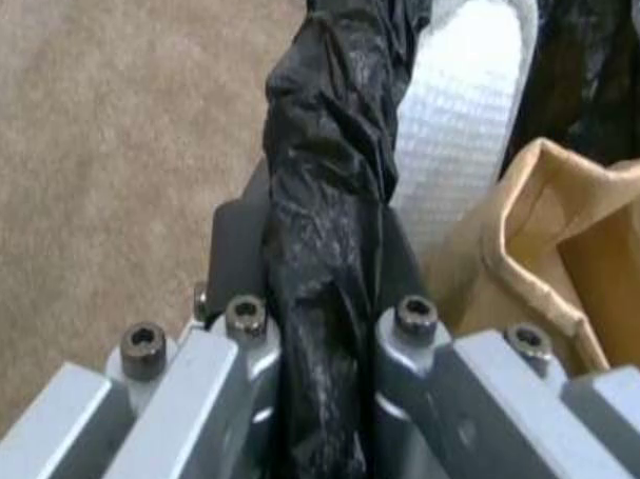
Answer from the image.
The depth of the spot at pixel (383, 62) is 10 cm.
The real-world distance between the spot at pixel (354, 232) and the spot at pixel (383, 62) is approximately 3 cm.
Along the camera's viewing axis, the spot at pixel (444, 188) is 15 cm out.
